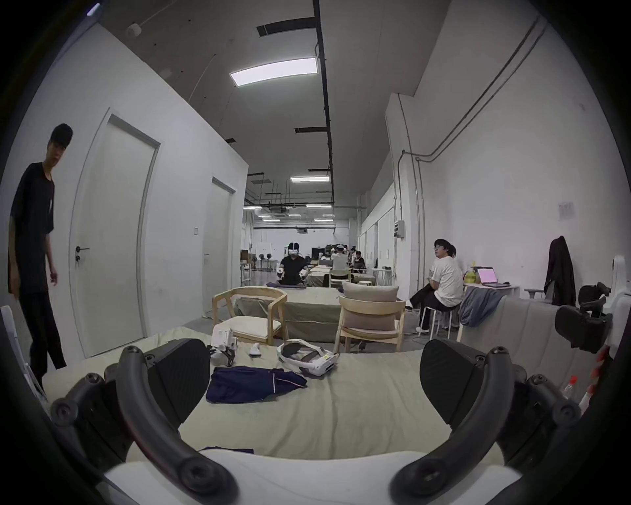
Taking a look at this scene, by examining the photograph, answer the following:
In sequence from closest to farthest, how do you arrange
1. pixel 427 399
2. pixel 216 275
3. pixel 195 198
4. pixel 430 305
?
pixel 427 399 → pixel 430 305 → pixel 195 198 → pixel 216 275

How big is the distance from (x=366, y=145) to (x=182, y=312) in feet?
24.139

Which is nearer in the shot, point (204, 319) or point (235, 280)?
point (204, 319)

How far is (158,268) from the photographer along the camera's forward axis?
66.48 inches

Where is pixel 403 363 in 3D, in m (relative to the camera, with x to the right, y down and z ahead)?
(0.456, 0.575, 0.796)

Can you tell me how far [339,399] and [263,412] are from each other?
0.933ft

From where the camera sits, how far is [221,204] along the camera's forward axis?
307.2cm

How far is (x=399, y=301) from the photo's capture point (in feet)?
4.081

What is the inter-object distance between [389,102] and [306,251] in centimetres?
626.3

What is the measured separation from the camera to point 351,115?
15.240 ft

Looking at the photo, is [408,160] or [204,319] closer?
[204,319]

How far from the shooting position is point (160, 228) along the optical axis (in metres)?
1.699

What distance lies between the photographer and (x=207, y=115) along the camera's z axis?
4.116 metres

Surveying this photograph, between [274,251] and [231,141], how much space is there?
4849mm

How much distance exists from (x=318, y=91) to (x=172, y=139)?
3.956 metres

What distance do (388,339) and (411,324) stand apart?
5.131 ft

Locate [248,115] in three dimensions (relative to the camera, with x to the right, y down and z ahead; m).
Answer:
(-2.064, -4.230, 4.469)

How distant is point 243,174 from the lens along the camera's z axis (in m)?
3.635

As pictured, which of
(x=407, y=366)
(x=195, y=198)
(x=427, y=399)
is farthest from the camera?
(x=195, y=198)

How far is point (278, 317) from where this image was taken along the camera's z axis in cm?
205.5

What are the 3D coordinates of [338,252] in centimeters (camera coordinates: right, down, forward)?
(63.4, -3.9, 521.9)

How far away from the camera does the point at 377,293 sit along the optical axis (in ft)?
4.090

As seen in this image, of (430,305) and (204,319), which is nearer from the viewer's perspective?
(430,305)
